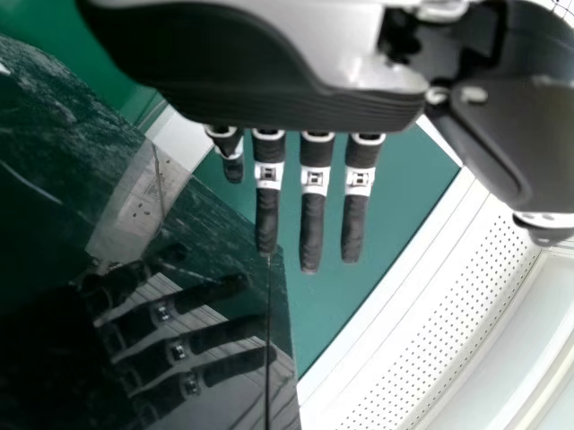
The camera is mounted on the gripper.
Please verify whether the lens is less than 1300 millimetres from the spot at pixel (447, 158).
Yes.
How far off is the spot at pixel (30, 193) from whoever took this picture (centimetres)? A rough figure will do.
11
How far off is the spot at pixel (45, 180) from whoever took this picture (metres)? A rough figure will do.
0.13
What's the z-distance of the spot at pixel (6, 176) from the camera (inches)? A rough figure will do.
4
